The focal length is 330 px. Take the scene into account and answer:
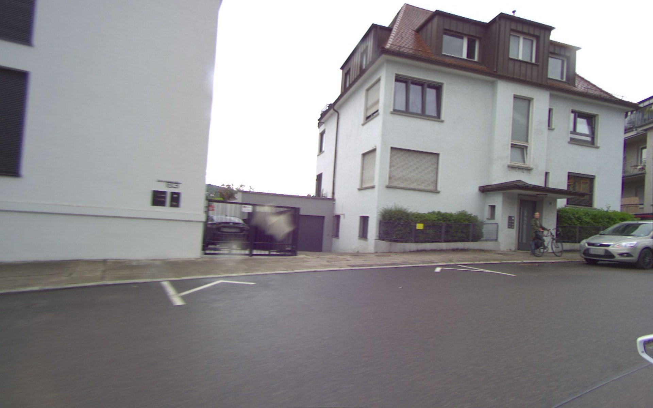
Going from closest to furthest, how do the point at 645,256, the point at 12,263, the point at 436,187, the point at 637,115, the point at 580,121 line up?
1. the point at 12,263
2. the point at 645,256
3. the point at 436,187
4. the point at 580,121
5. the point at 637,115

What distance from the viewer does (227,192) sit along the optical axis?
27.7 meters

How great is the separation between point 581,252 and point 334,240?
1127cm

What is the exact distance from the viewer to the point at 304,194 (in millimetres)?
19185

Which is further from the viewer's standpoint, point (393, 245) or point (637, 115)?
point (637, 115)

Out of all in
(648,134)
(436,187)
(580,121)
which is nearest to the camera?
(436,187)

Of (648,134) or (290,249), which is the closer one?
(290,249)

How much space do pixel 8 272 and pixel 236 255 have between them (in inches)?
184

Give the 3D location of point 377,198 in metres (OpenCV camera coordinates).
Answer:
(2.01, -0.31, 13.87)

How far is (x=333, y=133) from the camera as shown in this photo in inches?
816

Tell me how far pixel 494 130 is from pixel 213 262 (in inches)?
516

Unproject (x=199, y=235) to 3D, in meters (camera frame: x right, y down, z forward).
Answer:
(-3.63, 0.78, 9.38)

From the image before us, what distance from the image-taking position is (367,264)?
9257mm

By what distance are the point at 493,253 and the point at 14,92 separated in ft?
47.9

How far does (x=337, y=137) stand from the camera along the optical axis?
19759 mm

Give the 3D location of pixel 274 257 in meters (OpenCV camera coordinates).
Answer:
(-1.57, 1.40, 9.65)

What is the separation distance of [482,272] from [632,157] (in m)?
26.9

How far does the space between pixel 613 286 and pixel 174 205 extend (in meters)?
10.4

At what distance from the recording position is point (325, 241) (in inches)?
772

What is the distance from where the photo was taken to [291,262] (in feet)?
29.1

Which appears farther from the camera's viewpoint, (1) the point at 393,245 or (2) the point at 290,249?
(1) the point at 393,245

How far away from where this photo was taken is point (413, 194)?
14.3 metres

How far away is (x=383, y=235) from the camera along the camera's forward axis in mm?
13915
